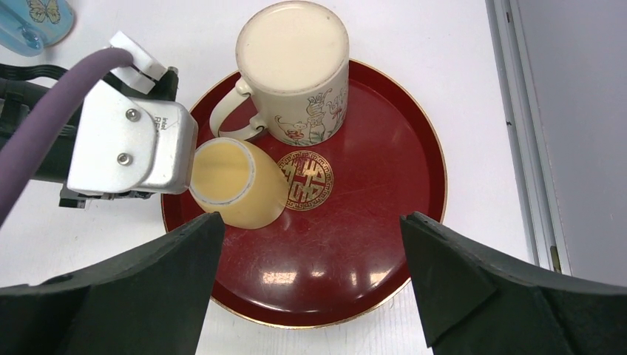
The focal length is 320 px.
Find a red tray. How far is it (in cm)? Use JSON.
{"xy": [312, 269], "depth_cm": 33.0}
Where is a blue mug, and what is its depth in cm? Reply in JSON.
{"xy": [35, 20], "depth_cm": 40.4}
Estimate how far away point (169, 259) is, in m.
0.095
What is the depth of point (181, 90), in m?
0.405
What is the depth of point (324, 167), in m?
0.359
